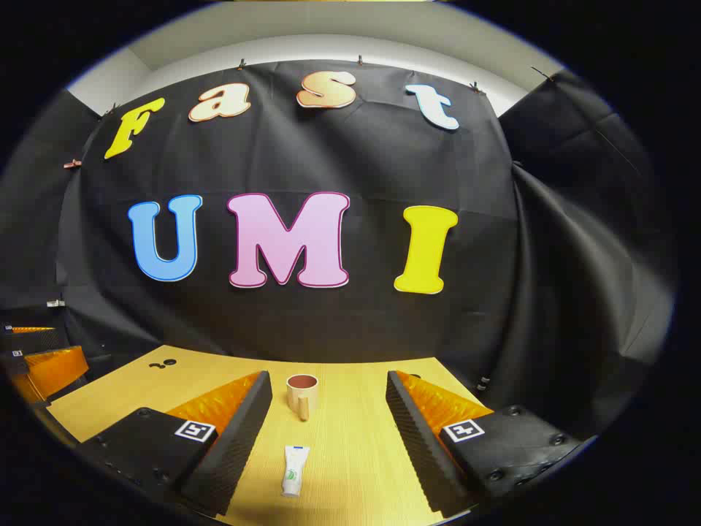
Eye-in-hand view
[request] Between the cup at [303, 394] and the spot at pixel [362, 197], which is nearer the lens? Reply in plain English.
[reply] Between the spot at pixel [362, 197] and the cup at [303, 394], the one more in the foreground is the cup at [303, 394].
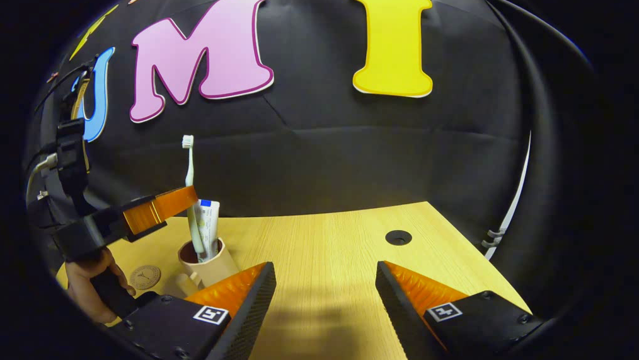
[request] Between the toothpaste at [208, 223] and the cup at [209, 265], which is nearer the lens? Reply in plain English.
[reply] Between the cup at [209, 265] and the toothpaste at [208, 223], the one more in the foreground is the cup.
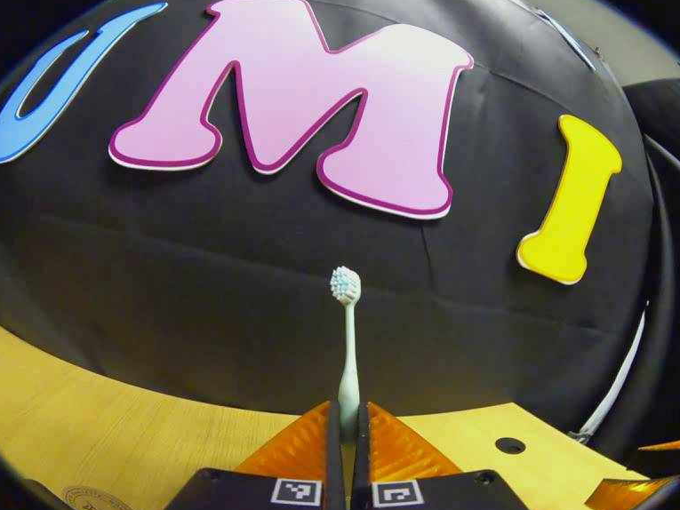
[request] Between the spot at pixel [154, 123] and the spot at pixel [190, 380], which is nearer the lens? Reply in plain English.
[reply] Between the spot at pixel [190, 380] and the spot at pixel [154, 123], the one more in the foreground is the spot at pixel [154, 123].
